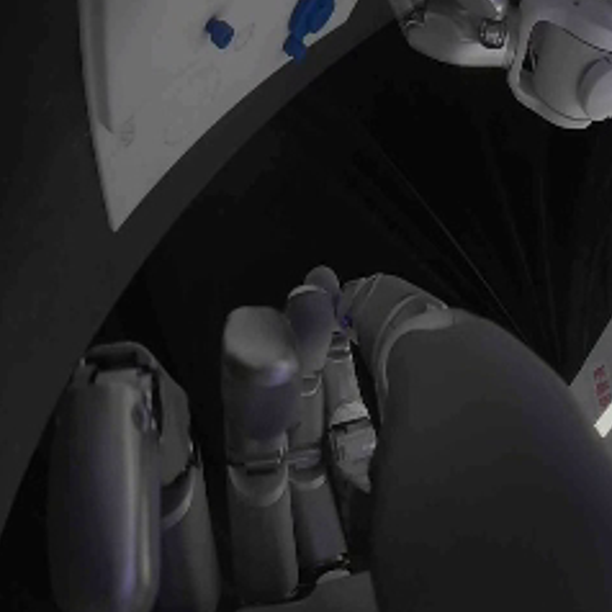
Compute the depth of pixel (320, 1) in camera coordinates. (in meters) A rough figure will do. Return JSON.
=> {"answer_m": 0.30}
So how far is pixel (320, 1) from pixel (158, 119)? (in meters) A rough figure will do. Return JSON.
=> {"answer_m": 0.18}
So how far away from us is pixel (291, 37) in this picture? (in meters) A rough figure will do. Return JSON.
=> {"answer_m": 0.34}
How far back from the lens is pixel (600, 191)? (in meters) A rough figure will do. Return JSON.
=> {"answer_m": 0.78}
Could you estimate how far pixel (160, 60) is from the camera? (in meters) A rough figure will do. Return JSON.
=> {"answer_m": 0.18}
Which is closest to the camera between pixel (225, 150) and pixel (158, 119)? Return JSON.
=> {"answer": "pixel (158, 119)"}
